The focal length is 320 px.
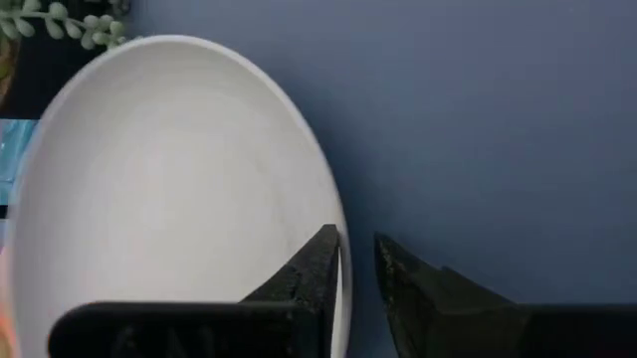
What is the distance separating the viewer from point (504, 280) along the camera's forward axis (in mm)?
91

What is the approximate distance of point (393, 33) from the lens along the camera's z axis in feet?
0.369

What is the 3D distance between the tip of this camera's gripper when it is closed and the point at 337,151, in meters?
0.034

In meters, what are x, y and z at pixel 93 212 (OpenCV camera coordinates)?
(-0.124, 0.017, 0.175)

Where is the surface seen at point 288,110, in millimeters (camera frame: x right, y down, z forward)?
(-10, -24, 109)

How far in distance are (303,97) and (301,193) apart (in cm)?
4.2

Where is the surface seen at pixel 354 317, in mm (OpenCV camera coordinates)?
(13, 50, 118)

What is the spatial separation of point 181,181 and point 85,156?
0.062m

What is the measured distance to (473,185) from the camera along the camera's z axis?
97 millimetres

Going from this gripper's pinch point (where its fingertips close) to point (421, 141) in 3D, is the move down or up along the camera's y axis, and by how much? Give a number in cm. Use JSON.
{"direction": "up", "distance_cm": 3.2}

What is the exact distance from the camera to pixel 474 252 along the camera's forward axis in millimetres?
96

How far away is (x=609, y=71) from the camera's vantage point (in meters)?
0.079

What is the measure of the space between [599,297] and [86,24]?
27.5 centimetres

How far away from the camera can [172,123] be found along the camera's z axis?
0.155 m

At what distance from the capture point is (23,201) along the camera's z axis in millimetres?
168

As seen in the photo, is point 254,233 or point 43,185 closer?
point 254,233

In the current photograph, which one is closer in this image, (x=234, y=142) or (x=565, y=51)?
(x=565, y=51)

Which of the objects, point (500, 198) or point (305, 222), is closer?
point (500, 198)

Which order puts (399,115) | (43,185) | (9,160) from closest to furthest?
(399,115), (43,185), (9,160)

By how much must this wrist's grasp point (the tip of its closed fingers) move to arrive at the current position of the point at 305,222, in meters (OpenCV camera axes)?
(-0.016, -0.003, 0.013)

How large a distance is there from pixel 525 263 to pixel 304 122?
7.8 cm

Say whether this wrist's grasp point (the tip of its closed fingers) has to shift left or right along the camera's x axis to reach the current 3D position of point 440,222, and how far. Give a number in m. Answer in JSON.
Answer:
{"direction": "right", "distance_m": 0.028}

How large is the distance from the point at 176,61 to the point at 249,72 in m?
0.039

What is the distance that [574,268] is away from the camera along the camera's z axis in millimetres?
82

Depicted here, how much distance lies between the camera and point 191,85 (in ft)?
0.472

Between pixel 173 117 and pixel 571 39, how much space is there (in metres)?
0.154

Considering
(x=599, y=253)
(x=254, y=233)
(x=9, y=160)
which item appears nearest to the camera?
(x=599, y=253)
